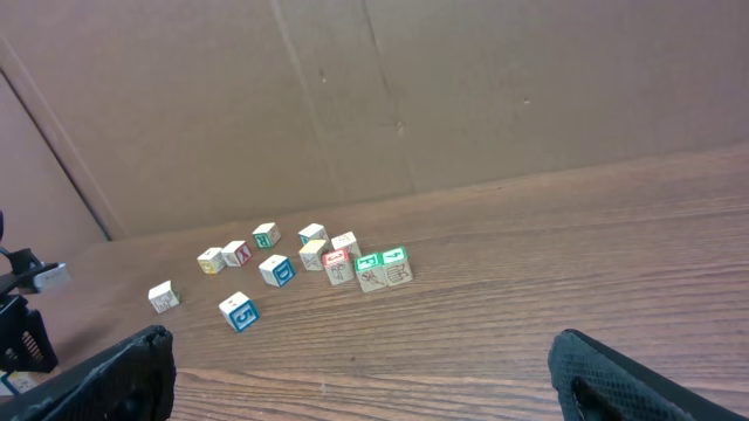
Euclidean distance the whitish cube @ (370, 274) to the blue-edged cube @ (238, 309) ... 16.0 cm
